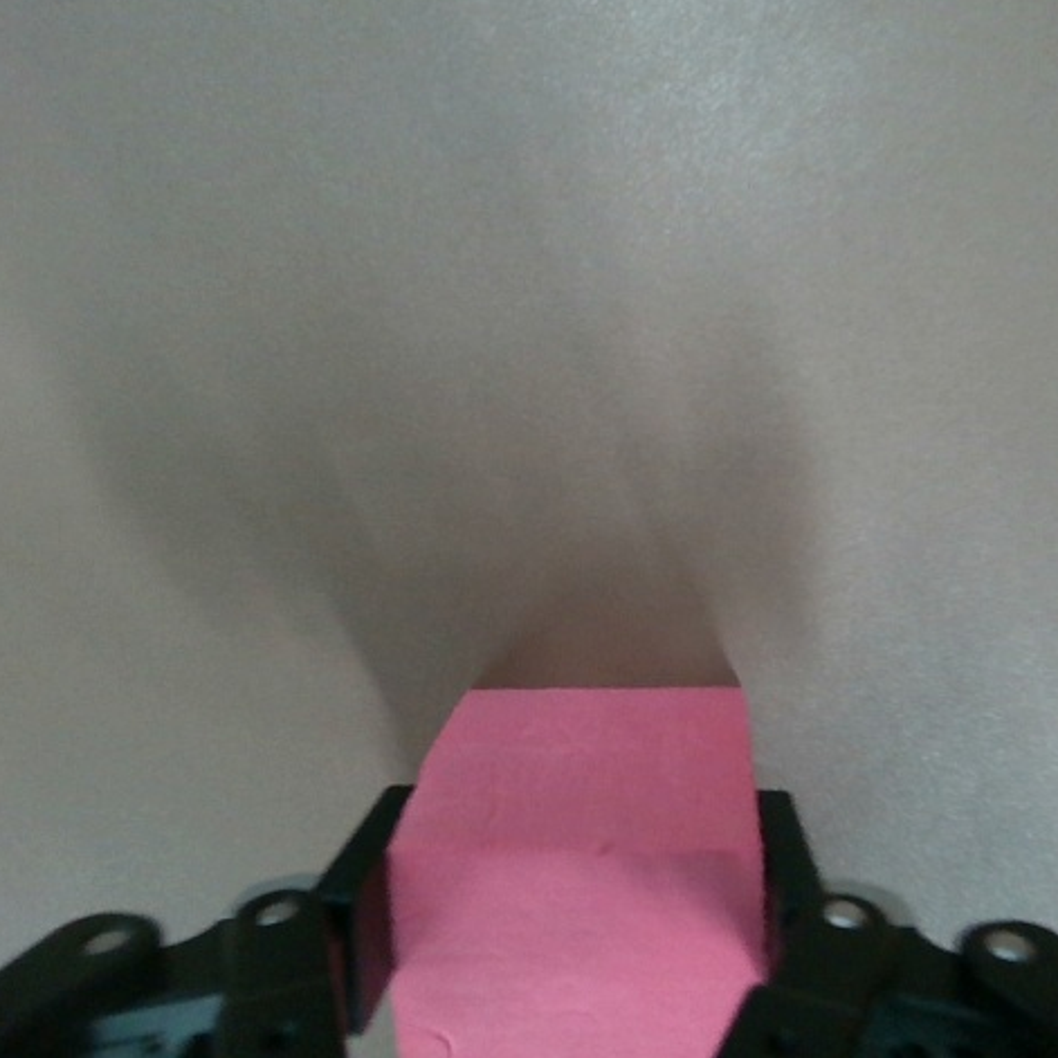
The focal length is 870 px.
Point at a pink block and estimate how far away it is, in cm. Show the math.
Location: (576, 854)
Endpoints: (394, 876), (760, 876)
Size in pixels = 760 - 394 = 366 px
Actual size ≈ 5.5 cm
Distance from the camera = focal length × actual size / size in pixels = 870 × 5.5 / 366 = 13.1 cm
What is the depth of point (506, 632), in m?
0.184
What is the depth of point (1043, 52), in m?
0.152
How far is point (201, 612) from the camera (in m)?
0.189
